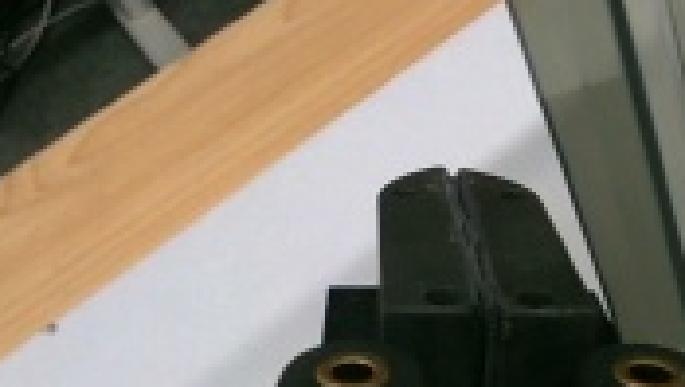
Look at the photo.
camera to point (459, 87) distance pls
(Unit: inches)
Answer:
9.4 inches.
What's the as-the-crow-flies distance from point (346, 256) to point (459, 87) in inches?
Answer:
It's about 2.4 inches.
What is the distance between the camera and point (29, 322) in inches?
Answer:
Roughly 10.1 inches.
